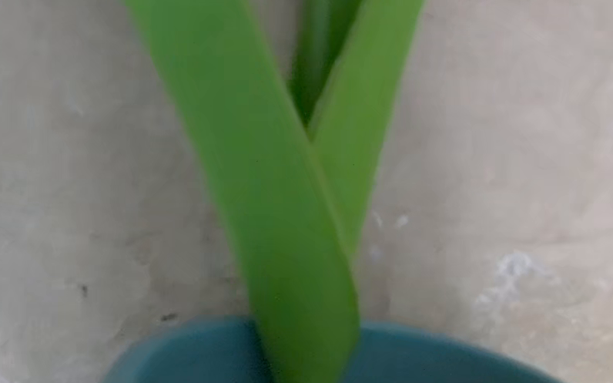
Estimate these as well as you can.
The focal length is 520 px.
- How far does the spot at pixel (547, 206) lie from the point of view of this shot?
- 0.096 m
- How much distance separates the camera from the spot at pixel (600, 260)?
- 0.097 m
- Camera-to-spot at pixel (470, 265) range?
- 0.096 m
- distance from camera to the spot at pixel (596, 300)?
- 0.098 m
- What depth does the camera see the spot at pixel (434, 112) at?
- 0.093 m
